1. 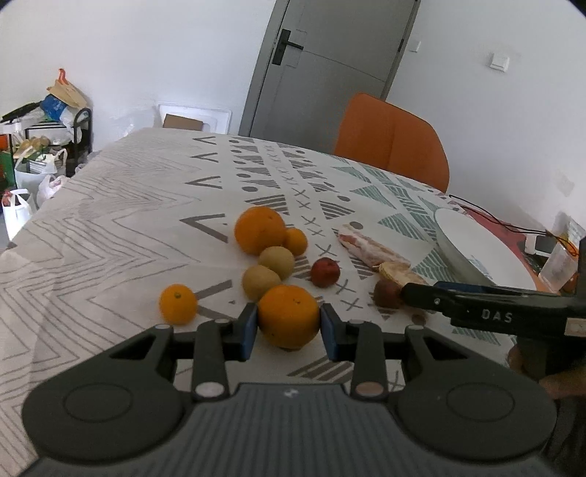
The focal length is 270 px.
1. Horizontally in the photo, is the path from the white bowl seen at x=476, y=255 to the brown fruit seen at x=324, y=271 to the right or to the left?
left
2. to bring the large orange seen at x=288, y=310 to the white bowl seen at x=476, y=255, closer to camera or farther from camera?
farther
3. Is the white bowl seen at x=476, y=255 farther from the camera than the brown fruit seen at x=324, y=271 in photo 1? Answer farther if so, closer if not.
farther
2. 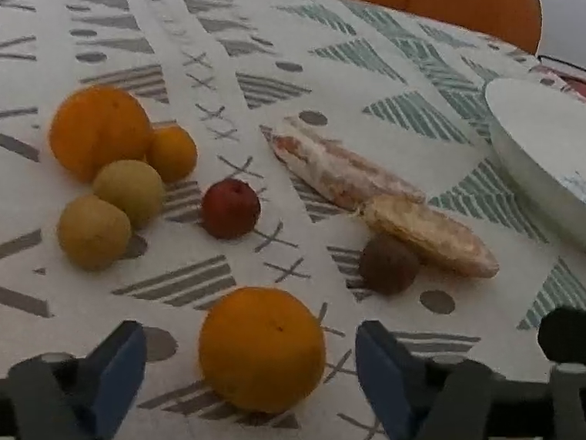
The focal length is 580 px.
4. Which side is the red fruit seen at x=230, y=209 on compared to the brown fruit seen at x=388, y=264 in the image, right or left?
left
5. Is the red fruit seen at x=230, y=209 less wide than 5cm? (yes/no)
yes
